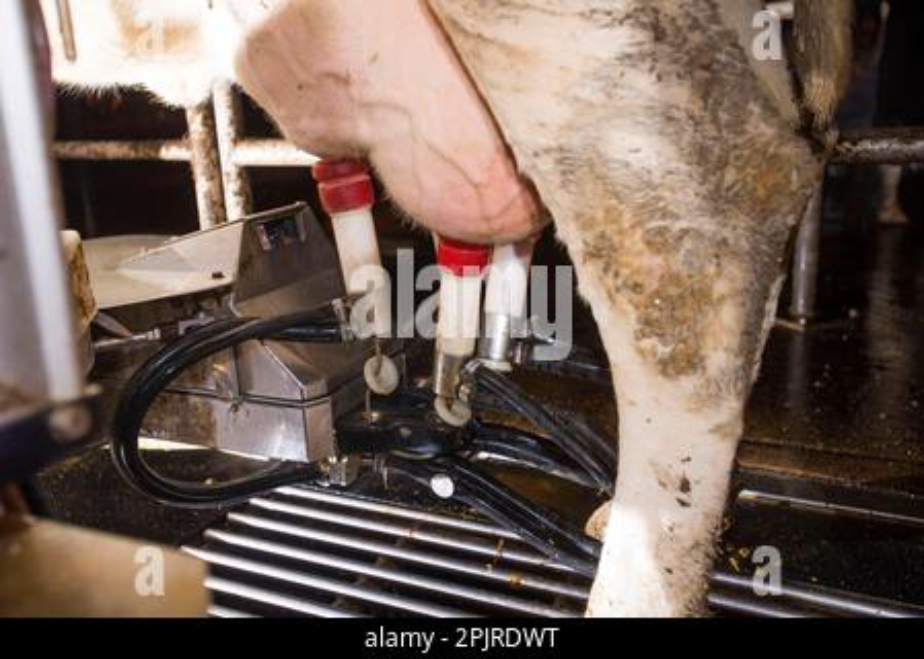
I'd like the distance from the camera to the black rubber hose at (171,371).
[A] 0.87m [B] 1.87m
[B]
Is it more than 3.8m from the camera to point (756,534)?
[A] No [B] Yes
[A]
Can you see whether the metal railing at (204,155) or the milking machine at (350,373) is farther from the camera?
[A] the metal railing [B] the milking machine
[A]
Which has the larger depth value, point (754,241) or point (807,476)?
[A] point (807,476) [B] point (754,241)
[A]
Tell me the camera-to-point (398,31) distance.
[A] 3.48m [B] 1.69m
[B]
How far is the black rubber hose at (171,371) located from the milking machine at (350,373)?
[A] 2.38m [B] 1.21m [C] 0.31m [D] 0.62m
[C]
